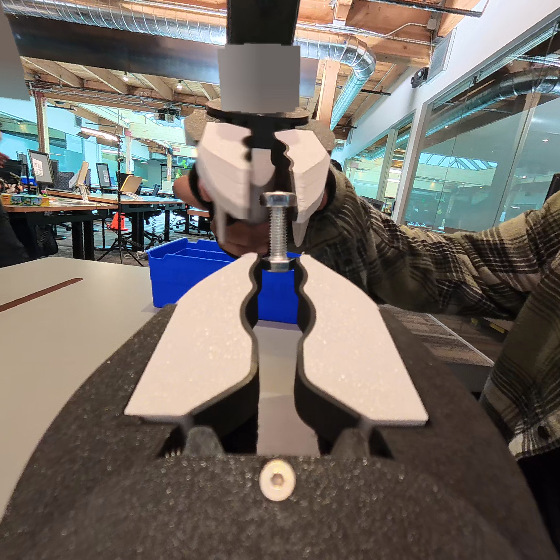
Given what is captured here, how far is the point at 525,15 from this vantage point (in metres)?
2.244

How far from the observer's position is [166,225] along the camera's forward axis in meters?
4.982

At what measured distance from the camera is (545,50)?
2590 millimetres

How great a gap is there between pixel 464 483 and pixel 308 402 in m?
0.033

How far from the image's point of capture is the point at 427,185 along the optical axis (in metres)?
4.113

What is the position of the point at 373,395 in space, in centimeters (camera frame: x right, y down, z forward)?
(2.2, 2.7, 6.8)

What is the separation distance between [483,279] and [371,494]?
0.407m

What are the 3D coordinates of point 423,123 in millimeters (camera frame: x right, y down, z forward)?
(1843, -2007, 3756)

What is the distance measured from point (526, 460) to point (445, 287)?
19.5 centimetres

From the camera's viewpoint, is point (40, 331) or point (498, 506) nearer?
point (498, 506)

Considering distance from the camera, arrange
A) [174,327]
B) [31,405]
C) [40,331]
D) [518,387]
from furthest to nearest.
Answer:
1. [40,331]
2. [518,387]
3. [31,405]
4. [174,327]

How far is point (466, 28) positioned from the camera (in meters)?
2.943

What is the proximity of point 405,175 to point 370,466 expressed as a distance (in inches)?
178.89

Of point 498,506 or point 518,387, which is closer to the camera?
point 498,506

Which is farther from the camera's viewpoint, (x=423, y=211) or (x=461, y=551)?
(x=423, y=211)

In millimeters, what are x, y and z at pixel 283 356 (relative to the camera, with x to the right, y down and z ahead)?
(5, 109, 414)

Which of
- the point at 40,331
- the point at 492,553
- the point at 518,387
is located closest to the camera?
the point at 492,553

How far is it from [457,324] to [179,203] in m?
4.208

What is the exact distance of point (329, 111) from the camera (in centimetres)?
384.6

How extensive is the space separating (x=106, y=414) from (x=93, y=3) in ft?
15.690

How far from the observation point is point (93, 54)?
383.2 centimetres

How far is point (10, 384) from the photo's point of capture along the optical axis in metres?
0.291

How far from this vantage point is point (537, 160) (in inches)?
115.34
